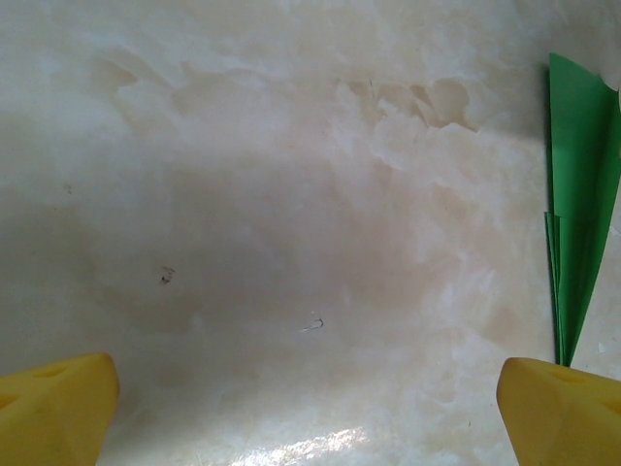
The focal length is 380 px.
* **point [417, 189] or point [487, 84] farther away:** point [487, 84]
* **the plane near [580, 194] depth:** 23 centimetres
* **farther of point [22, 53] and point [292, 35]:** point [292, 35]
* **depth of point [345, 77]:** 16 centimetres
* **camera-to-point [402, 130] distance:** 18 centimetres
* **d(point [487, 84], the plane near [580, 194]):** 9 centimetres
